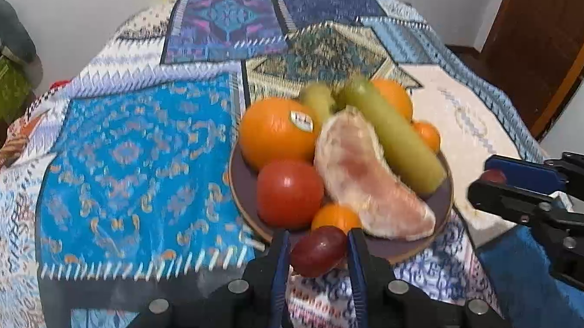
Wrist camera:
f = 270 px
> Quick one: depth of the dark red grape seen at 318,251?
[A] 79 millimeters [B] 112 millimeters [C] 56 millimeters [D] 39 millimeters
[B] 112 millimeters
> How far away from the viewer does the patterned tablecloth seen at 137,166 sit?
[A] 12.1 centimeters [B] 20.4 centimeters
[B] 20.4 centimeters
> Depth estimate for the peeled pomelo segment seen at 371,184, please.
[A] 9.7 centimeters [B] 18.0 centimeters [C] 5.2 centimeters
[B] 18.0 centimeters
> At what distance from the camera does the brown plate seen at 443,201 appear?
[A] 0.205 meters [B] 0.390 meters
[A] 0.205 meters
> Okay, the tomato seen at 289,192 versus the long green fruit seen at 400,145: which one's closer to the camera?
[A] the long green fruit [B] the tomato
[B] the tomato
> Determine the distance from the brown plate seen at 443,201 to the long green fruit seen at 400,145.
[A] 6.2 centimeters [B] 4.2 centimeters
[A] 6.2 centimeters
